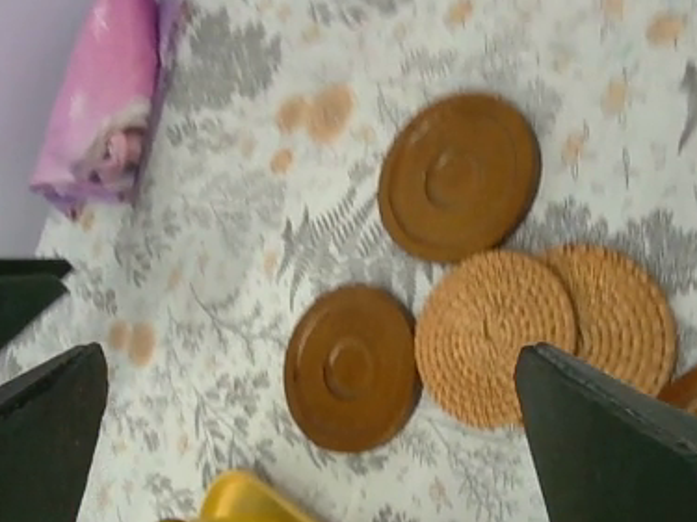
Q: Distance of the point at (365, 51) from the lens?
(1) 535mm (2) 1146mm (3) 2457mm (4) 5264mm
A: (1) 535mm
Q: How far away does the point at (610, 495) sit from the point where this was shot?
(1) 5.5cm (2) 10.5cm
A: (2) 10.5cm
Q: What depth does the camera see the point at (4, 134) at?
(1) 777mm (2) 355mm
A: (1) 777mm
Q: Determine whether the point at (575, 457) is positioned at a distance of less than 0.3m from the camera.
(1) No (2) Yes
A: (2) Yes
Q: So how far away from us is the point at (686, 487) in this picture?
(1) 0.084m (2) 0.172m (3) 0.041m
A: (1) 0.084m
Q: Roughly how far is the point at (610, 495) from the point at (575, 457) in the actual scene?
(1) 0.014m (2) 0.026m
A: (1) 0.014m
